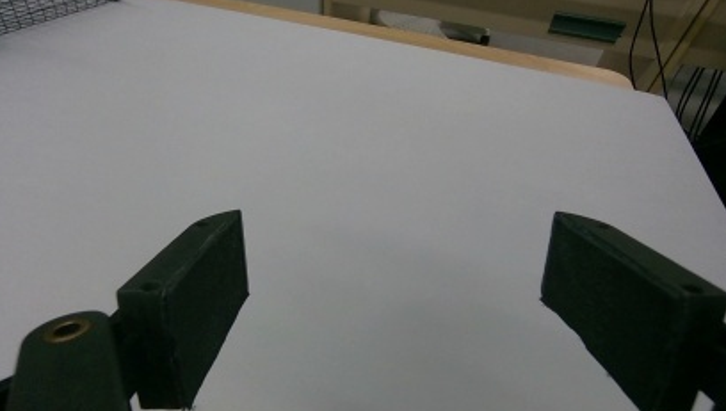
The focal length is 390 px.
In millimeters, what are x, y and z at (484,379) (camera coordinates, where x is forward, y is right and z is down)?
(158, 50, 72)

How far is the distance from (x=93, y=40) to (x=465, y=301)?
1.346 ft

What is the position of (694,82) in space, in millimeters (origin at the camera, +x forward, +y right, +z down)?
(1387, 1190, -440)

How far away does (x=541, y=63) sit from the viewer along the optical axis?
0.44 m

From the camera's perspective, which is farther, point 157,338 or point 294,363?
point 294,363

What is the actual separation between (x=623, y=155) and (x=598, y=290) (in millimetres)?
260

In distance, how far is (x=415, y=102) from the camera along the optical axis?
0.32 m

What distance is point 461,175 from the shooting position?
0.26m

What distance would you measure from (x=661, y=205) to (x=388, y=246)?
18.6cm

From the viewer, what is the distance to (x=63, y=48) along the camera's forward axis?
345mm

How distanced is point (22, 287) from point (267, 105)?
0.624ft

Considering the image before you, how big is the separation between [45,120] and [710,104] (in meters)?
1.86

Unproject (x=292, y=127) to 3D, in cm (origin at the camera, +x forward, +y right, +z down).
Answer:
(28.3, -5.1, -5.7)

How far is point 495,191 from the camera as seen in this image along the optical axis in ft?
0.81

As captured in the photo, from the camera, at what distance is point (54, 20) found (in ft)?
1.28

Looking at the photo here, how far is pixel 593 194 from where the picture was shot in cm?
25.3

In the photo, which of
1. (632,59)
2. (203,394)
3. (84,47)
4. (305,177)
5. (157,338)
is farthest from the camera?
(632,59)

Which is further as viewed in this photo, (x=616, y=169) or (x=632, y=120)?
(x=632, y=120)

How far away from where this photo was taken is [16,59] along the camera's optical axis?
0.32 m

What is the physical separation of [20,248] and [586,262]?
24.0 centimetres

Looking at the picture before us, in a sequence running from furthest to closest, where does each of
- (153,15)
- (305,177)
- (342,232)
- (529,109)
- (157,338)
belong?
1. (153,15)
2. (529,109)
3. (305,177)
4. (342,232)
5. (157,338)

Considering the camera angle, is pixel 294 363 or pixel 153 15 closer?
pixel 294 363

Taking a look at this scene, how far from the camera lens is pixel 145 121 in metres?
0.27
